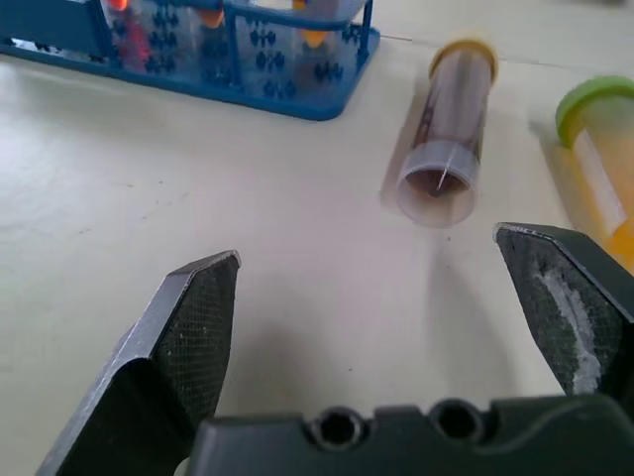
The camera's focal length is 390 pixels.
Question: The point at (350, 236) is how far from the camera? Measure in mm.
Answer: Approximately 142 mm.

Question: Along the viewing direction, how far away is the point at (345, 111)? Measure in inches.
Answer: I'd say 8 in.

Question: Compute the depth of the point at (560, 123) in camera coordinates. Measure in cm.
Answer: Around 18 cm.

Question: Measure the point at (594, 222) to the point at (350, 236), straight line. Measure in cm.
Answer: My estimate is 10 cm.

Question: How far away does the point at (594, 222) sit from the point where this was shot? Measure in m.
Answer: I'd estimate 0.15 m.

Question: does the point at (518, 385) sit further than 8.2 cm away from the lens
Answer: yes

